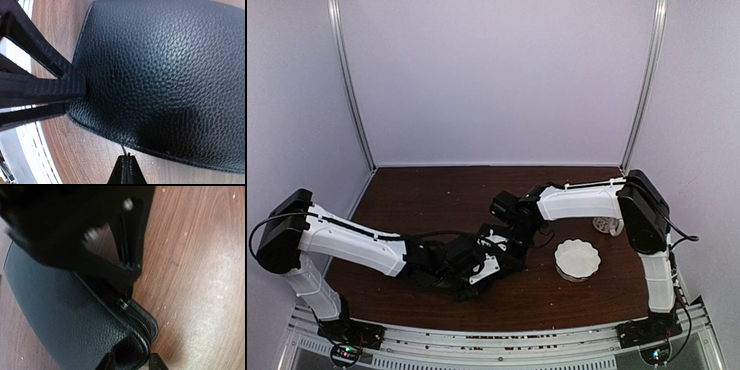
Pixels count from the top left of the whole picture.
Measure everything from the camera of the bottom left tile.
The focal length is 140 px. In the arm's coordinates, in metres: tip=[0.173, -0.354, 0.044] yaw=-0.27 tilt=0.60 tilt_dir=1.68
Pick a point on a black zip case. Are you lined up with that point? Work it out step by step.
Black zip case: at (56, 307)
Where the gripper would land if it went straight down: (132, 358)
Offset right in the image ≈ -0.074 m
Offset up in the image ≈ 0.036 m
Image right, in the arm's axes = (cos(yaw), sin(yaw)) = (cos(-0.27), sin(-0.27)) = (0.964, -0.267)
Image up, in the arm's axes = (-sin(yaw), cos(yaw)) = (0.267, 0.964)
Move = offset right * image right + offset up * image up = -0.074 * (0.964, -0.267) + 0.036 * (0.267, 0.964) = (-0.062, 0.054) m
Goal = tip + move = (0.173, -0.354) + (-0.062, 0.054) = (0.111, -0.300) m
Length of the move = sqrt((-0.062)^2 + 0.054^2) = 0.082 m
Lined up (within 0.02 m)? 0.082 >= 0.02, so no
